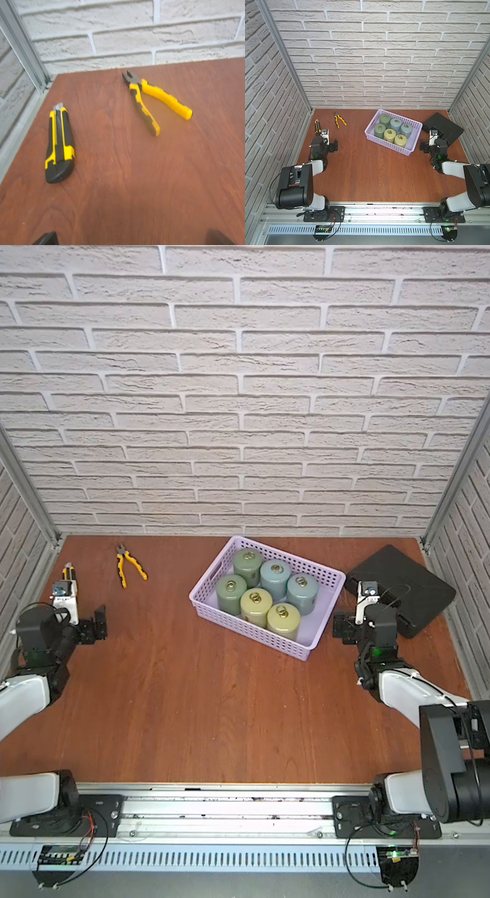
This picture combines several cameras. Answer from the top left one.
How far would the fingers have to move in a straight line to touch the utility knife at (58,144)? Roughly 0.186 metres.
